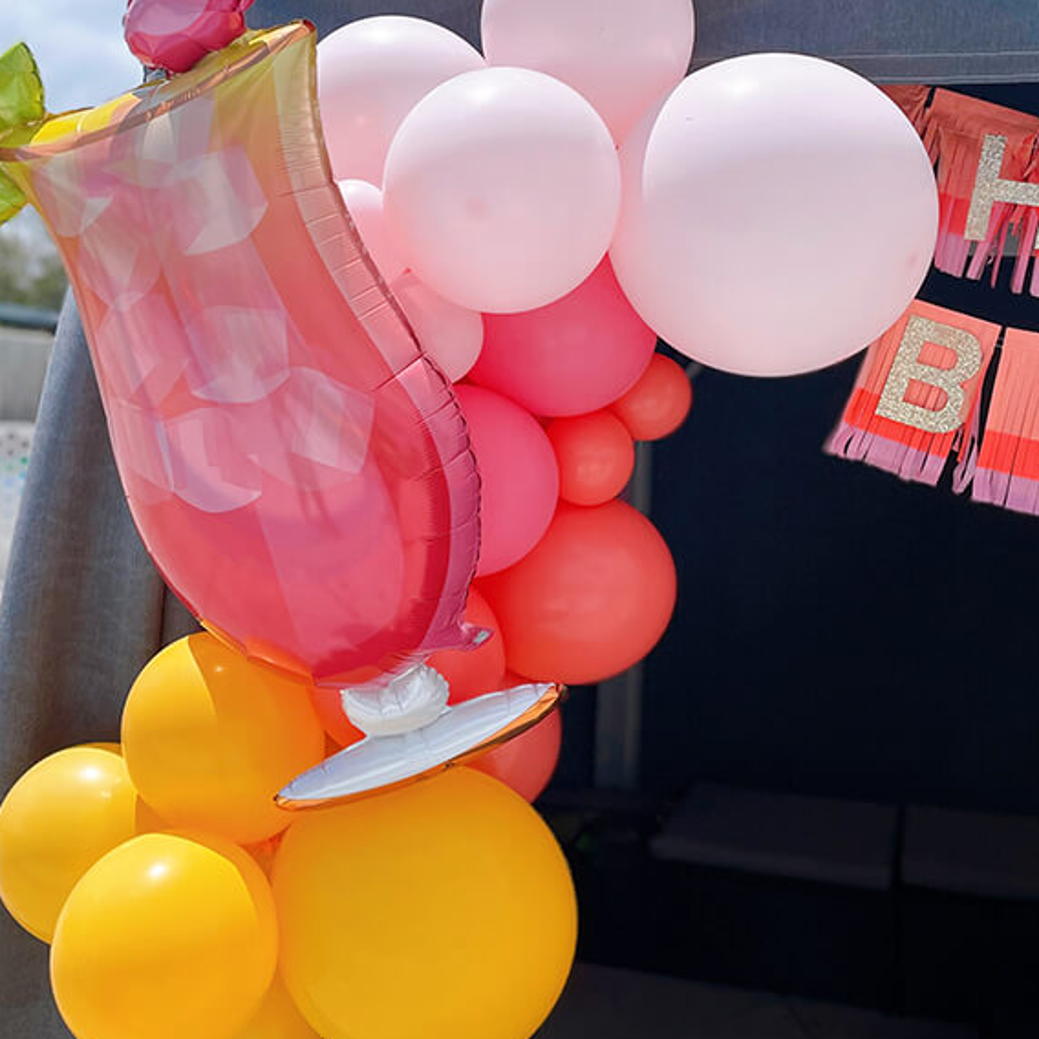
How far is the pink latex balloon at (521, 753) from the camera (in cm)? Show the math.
Opposite edges: (473, 763), (560, 705)
Physical size: about 13.3 cm
Apparent size = sqrt((560 - 473)^2 + (763 - 705)^2) = 105 px
Focal length: about 1290 px
Distance from the camera = focal length * physical size / apparent size = 1290 * 13.3 / 105 = 163.4 cm
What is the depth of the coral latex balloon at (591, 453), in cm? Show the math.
Opposite edges: (591, 413), (591, 507)
Physical size: about 11.6 cm
Apparent size = 507 - 413 = 94 px
Distance from the camera = focal length * physical size / apparent size = 1290 * 11.6 / 94 = 159.2 cm
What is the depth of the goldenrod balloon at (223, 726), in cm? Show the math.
Opposite edges: (142, 669), (318, 762)
Physical size: about 21.5 cm
Apparent size = sqrt((318 - 142)^2 + (762 - 669)^2) = 199 px
Distance from the camera = focal length * physical size / apparent size = 1290 * 21.5 / 199 = 139.4 cm
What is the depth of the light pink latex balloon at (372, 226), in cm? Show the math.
Opposite edges: (356, 179), (392, 283)
Physical size: about 12.1 cm
Apparent size = sqrt((392 - 356)^2 + (283 - 179)^2) = 110 px
Distance from the camera = focal length * physical size / apparent size = 1290 * 12.1 / 110 = 141.9 cm
